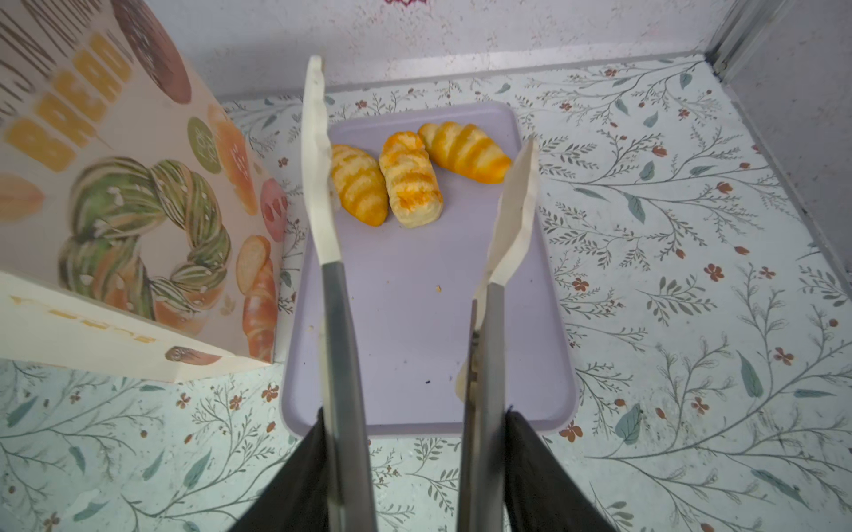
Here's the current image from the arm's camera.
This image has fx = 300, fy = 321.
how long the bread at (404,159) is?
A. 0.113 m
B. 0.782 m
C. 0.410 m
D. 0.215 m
A
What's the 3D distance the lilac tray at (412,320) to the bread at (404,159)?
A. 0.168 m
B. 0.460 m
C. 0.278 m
A
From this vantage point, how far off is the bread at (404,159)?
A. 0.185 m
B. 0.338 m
B
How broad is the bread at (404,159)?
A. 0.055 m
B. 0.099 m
A
